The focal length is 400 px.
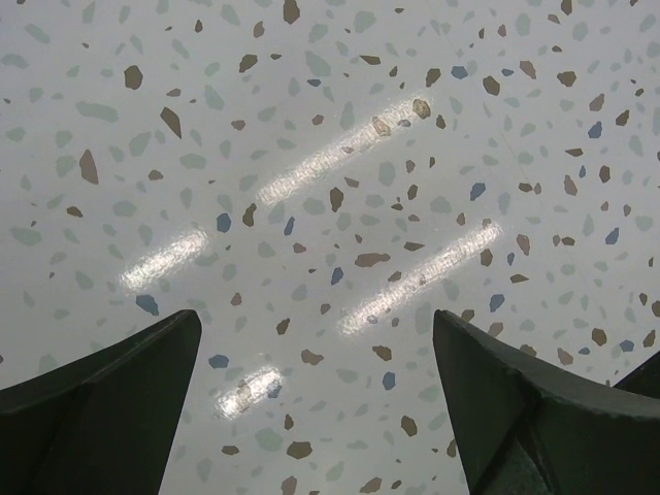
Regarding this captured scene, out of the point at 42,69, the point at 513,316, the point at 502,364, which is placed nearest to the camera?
the point at 502,364

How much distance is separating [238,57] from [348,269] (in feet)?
0.651

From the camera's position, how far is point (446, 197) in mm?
357

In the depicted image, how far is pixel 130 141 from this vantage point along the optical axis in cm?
31.8

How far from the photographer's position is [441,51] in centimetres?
35.5

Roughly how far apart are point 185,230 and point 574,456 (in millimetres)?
312

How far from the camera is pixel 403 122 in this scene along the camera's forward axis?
0.351 metres

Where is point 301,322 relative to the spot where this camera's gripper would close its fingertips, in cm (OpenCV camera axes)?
(-2.1, 3.6, 19.2)

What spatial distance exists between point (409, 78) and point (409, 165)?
7.6 cm

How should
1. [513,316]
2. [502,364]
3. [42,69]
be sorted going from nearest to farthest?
1. [502,364]
2. [42,69]
3. [513,316]

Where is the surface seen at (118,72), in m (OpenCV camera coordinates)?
(-0.174, -0.141, 0.316)

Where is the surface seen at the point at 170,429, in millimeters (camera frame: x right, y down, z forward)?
(-51, 55, 122)

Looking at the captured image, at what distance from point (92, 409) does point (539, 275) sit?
37.7 centimetres

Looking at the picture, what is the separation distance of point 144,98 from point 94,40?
5.8 centimetres

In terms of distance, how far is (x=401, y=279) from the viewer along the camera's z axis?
0.353 meters

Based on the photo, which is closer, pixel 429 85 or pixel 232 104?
pixel 232 104

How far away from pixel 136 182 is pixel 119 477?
27.4 cm

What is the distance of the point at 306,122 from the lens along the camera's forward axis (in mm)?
338

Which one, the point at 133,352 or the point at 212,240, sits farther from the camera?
the point at 212,240

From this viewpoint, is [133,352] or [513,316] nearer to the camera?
[133,352]

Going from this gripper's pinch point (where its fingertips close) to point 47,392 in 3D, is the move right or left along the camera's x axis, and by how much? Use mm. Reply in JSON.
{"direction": "left", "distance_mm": 46}

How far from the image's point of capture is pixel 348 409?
347 mm

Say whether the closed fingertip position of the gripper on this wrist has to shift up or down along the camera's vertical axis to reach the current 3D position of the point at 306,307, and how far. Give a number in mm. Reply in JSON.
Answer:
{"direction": "down", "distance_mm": 24}

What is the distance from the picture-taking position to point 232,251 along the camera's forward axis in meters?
0.331

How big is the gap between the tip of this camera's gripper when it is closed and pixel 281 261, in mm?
193

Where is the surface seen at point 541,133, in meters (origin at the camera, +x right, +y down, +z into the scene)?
(0.191, -0.109, 0.371)

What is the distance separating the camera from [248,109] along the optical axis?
0.331 m
